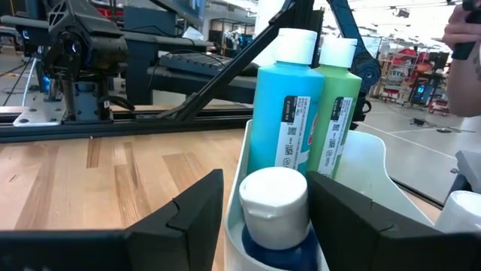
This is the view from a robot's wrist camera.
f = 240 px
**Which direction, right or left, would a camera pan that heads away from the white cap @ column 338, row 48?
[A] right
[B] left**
[B] left

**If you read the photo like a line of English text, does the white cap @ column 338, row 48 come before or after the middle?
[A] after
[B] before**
[A] after

